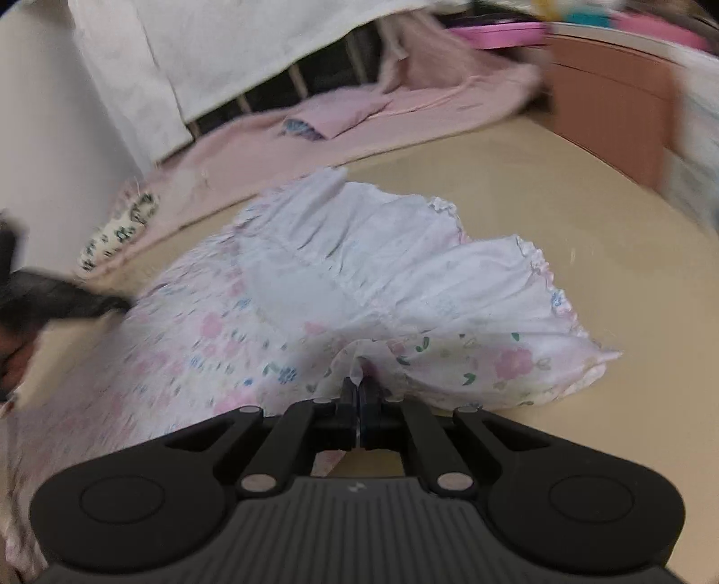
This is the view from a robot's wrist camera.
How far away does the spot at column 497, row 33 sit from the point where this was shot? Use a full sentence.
From the lens, the spot at column 497, row 33 is about 34.4 centimetres away.
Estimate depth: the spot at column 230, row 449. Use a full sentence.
Relative to the camera, the spot at column 230, row 449 sits at a depth of 6.7 centimetres.
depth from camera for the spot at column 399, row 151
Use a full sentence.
Seen from the camera, the spot at column 399, row 151 lies at a depth of 38.2 centimetres.
